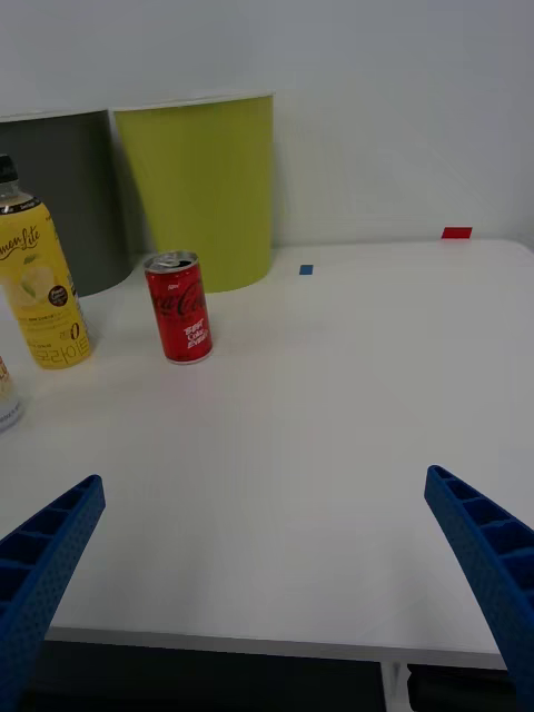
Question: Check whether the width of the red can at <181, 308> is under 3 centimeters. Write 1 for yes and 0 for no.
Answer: 0

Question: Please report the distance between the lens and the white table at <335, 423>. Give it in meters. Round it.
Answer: The z-distance from the camera to the white table at <335, 423> is 0.36 meters.

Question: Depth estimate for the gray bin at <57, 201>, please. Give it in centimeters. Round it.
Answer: From where the picture was taken, the gray bin at <57, 201> is about 53 centimeters away.

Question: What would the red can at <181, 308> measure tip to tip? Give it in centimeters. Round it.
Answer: The real-world length of the red can at <181, 308> comes to approximately 11 centimeters.

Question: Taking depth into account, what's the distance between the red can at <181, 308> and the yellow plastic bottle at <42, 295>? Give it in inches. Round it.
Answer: The distance from the red can at <181, 308> to the yellow plastic bottle at <42, 295> is 5 inches.

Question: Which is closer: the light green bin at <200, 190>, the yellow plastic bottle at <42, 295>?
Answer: Of the light green bin at <200, 190> and the yellow plastic bottle at <42, 295>, the one in front from the camera's view is the yellow plastic bottle.

